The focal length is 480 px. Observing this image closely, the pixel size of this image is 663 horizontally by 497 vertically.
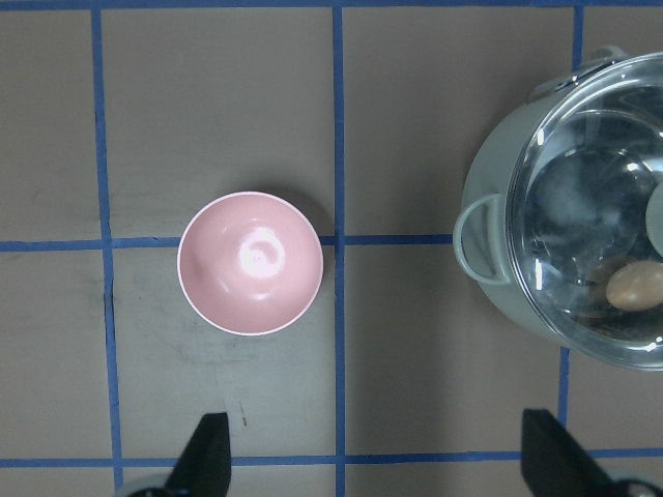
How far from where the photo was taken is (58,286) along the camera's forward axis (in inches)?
19.62

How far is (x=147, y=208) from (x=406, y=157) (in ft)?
0.889

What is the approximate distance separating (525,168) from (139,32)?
391 mm

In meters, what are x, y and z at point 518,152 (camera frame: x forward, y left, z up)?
(0.366, -0.139, 0.073)

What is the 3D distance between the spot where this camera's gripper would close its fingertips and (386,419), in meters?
0.379

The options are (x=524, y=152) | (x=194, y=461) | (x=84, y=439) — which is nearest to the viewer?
(x=194, y=461)

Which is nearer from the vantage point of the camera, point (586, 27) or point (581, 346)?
point (581, 346)

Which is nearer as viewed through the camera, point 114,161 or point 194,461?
point 194,461

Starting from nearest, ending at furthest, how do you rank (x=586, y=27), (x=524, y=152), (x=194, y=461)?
(x=194, y=461) → (x=524, y=152) → (x=586, y=27)

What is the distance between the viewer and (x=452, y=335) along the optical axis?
508mm

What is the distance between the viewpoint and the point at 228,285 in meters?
0.489

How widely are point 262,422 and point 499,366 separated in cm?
26.1

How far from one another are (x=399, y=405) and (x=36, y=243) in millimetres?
415

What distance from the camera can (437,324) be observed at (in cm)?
50.6

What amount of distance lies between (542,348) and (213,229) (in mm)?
364

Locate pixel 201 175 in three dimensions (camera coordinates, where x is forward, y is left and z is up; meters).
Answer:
(0.491, 0.138, 0.074)

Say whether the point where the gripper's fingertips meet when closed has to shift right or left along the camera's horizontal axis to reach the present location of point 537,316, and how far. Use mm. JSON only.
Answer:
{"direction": "right", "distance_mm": 146}

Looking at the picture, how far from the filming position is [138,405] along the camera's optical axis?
1.674 feet

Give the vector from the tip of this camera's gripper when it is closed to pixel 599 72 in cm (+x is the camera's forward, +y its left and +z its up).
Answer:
(19.7, -18.5, 18.9)

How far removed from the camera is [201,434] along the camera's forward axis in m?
0.130

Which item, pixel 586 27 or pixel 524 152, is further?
pixel 586 27

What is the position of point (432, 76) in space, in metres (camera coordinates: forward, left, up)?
(0.484, -0.097, 0.174)

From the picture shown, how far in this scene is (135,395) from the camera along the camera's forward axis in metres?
0.509

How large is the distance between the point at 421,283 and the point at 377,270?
4.8 cm

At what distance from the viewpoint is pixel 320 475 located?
20.44 inches

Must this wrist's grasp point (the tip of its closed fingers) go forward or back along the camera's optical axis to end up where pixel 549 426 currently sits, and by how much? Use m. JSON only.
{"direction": "back", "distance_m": 0.029}

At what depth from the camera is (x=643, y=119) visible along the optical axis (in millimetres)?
426
